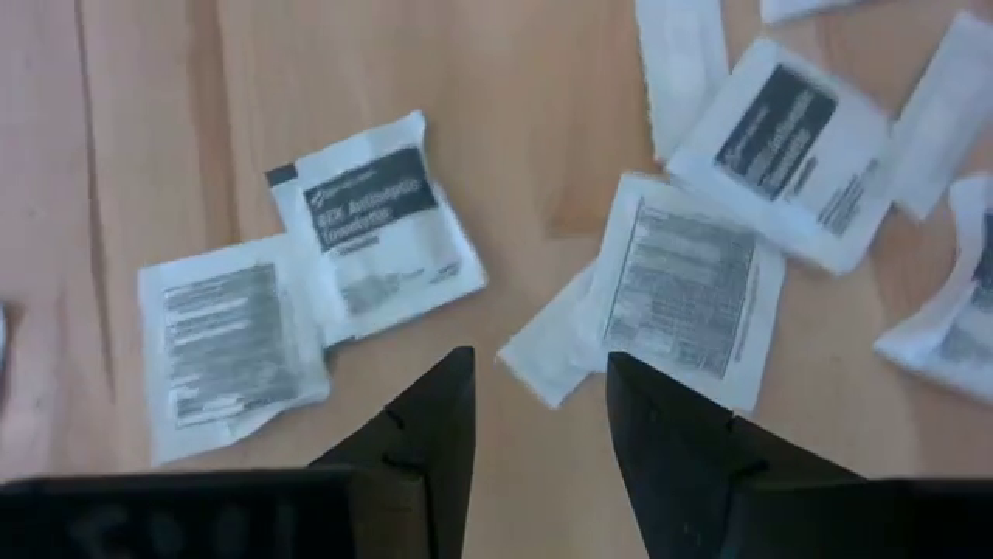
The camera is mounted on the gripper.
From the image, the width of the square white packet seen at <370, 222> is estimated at 4 cm.
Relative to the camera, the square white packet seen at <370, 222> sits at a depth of 14 cm.
